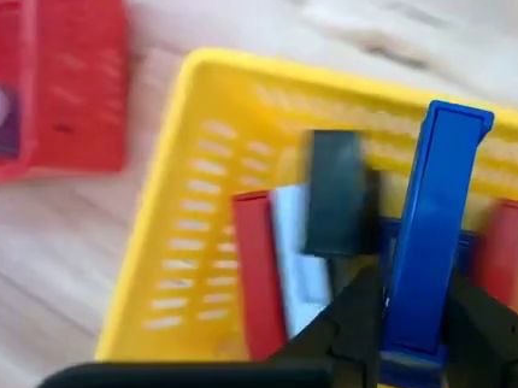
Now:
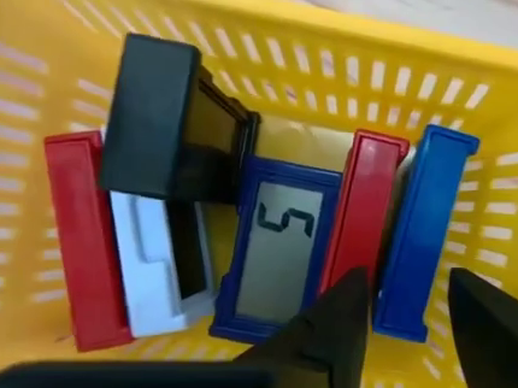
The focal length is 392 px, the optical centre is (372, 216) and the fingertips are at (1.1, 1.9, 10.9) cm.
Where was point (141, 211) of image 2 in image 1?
[305, 264]
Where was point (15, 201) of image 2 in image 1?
[201, 239]
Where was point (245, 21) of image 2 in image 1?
[406, 109]
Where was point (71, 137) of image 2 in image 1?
[253, 196]
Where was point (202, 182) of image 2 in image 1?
[355, 240]
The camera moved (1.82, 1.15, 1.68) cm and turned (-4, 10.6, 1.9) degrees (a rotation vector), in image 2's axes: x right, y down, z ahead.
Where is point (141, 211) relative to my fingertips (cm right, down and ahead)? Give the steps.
In image 1: (305, 264)
Lens distortion: small
Corrected for the turn = (305, 264) rotated by (4, -10.6, -1.9) degrees = (229, 242)
Parallax in x = 229 - 141 = 88 px
Pixels from centre = 229 - 372 = -143 px
Depth = (focal length × move right - pixels from centre × move ahead) / parallax = (392 × 1.82 - (-143) × 1.68) / 88 = (713.44 - (-240.24)) / 88 = 953.68 / 88 = 10.8 cm
Right of the camera = (x - centre x) × depth / focal length = (141 - 372) × 10.8 / 392 = -6.4 cm
Down from the camera = (y - centre y) × depth / focal length = (211 - 216) × 10.8 / 392 = -0.1 cm
From the fingertips = (right, down, depth) - fingertips = (-6.4, -0.1, 10.8) - (1.1, 1.9, 10.9) = (-7.5, -2.0, -0.1) cm
Would the fingertips close on that exact spot? no
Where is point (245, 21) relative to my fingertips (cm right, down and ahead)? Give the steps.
In image 1: (406, 109)
Lens distortion: small
Corrected for the turn = (406, 109) rotated by (4, -10.6, -1.9) degrees = (329, 79)
Parallax in x = 329 - 245 = 84 px
Pixels from centre = 329 - 372 = -43 px
Depth = (focal length × move right - pixels from centre × move ahead) / parallax = (392 × 1.82 - (-43) × 1.68) / 84 = (713.44 - (-72.24)) / 84 = 785.68 / 84 = 9.4 cm
Right of the camera = (x - centre x) × depth / focal length = (245 - 372) × 9.4 / 392 = -3.0 cm
Down from the camera = (y - centre y) × depth / focal length = (21 - 216) × 9.4 / 392 = -4.7 cm
From the fingertips = (right, down, depth) - fingertips = (-3.0, -4.7, 9.4) - (1.1, 1.9, 10.9) = (-4.1, -6.6, -1.5) cm
Would the fingertips close on that exact spot? no
